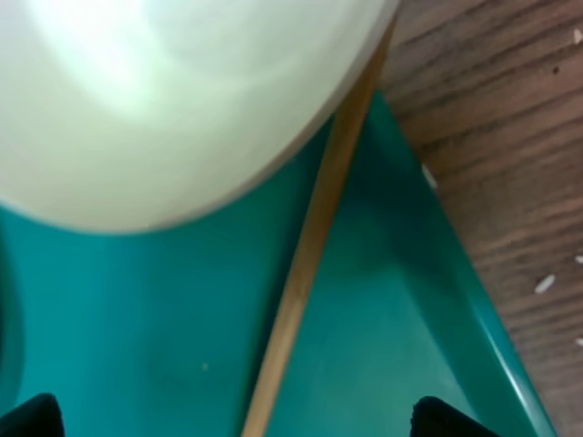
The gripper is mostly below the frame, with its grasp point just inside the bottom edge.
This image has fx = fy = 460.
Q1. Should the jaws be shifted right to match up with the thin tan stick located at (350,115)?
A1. Yes.

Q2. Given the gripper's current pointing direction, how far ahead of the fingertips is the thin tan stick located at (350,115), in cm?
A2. 5.1

